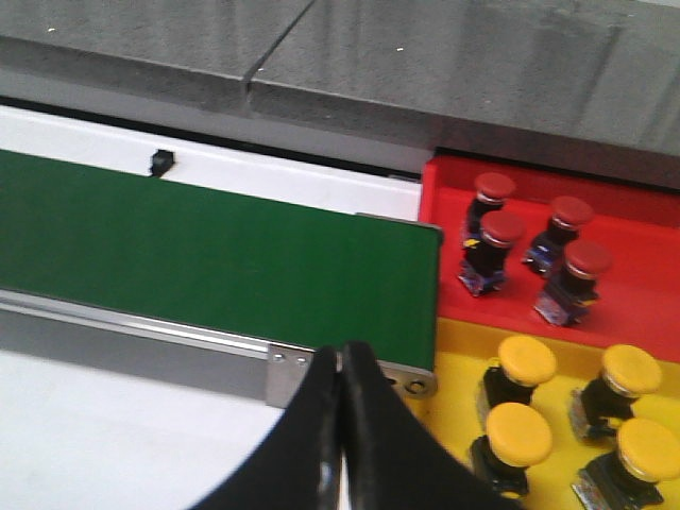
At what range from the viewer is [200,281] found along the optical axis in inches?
14.99

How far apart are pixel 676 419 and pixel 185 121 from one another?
22.77 inches

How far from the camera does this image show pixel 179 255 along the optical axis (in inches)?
15.70

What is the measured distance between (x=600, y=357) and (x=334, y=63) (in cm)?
43.1

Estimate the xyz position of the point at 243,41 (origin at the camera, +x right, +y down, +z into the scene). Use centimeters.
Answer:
(-11.5, -25.0, 65.4)

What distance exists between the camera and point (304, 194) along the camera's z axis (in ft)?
1.92

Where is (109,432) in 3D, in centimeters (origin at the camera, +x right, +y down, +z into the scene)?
(-15.5, 13.0, 36.2)

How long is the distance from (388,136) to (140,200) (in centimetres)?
27.9

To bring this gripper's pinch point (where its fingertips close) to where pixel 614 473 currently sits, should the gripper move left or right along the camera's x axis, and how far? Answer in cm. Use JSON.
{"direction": "right", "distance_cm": 16.5}

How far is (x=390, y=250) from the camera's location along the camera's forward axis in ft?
1.39

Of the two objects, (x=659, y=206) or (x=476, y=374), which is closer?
(x=476, y=374)

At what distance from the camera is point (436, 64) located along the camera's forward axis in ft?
2.17

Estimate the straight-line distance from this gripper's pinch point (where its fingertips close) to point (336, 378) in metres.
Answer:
0.02

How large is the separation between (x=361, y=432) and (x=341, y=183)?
53.9 cm

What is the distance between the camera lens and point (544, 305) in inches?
18.40

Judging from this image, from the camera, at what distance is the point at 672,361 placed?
410 millimetres

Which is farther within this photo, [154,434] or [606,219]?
[606,219]

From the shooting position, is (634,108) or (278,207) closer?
(278,207)

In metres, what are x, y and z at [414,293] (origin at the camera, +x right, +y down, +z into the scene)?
(0.059, 0.038, 0.391)

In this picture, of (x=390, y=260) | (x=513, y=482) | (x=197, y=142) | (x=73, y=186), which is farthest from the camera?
(x=197, y=142)

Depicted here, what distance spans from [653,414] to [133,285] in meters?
0.40

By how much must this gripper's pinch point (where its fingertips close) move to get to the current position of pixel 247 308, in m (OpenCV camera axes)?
(-0.065, 0.014, 0.249)

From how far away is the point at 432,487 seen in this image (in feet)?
0.21

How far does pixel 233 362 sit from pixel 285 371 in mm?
43

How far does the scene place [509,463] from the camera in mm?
298

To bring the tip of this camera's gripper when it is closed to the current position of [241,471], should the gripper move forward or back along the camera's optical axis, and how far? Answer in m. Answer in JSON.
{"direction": "back", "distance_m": 0.047}

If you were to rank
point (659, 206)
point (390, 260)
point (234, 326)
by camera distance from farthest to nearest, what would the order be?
point (659, 206), point (390, 260), point (234, 326)
